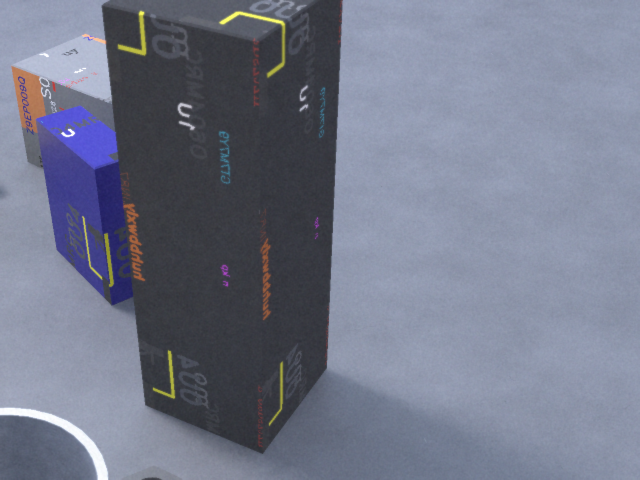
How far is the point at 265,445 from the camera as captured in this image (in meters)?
0.428

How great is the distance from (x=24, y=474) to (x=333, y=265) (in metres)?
0.253

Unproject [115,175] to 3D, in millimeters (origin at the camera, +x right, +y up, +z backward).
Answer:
(-103, 33, -473)

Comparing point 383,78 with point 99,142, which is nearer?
point 99,142

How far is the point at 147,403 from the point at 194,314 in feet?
0.242

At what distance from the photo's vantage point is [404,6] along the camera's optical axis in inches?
35.24

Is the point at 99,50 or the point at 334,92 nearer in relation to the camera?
the point at 334,92

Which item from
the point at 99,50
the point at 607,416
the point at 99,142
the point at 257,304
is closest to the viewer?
the point at 257,304

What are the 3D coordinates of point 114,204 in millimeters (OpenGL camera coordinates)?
(-105, 18, -481)

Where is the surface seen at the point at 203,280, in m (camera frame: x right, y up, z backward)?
(-0.048, -0.017, -0.387)

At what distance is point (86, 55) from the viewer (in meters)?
0.609

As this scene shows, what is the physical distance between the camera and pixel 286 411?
1.445 feet

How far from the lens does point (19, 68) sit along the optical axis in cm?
59.2

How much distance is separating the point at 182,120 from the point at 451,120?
39.0cm

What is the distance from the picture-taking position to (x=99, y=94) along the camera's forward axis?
564 millimetres

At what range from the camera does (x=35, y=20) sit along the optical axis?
2.761 feet

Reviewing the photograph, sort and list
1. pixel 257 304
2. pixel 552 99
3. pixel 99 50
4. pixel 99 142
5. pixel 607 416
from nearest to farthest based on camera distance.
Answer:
1. pixel 257 304
2. pixel 607 416
3. pixel 99 142
4. pixel 99 50
5. pixel 552 99

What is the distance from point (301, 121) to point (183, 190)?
0.053 metres

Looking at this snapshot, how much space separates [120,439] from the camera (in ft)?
1.423

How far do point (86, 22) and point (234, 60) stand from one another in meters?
0.565

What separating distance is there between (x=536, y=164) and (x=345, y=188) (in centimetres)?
13.9

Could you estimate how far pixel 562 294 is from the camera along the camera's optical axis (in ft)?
1.749
